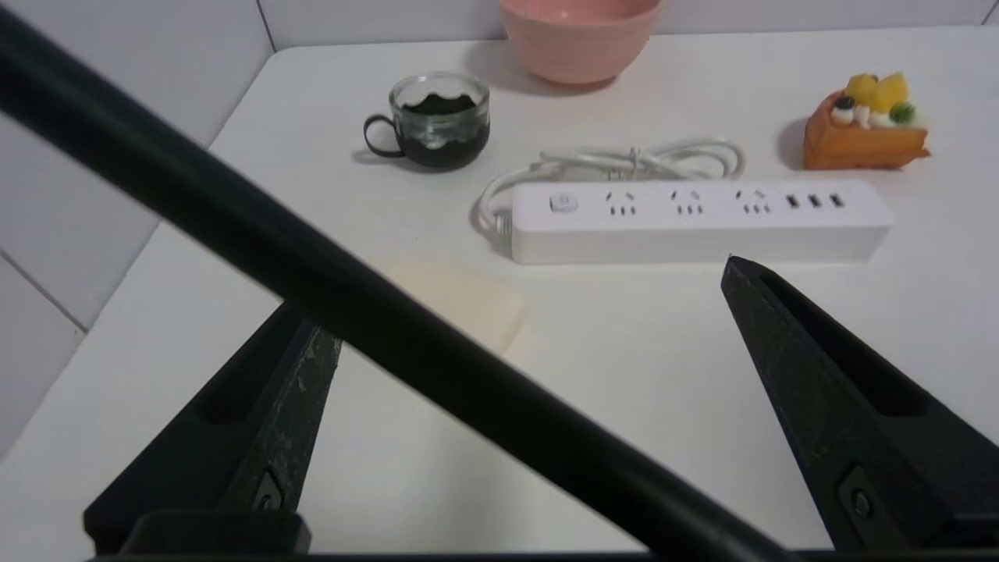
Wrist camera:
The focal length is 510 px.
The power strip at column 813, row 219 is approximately 5 centimetres in width.
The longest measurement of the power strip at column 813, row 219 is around 23 centimetres.
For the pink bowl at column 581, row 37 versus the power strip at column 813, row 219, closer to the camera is the power strip.
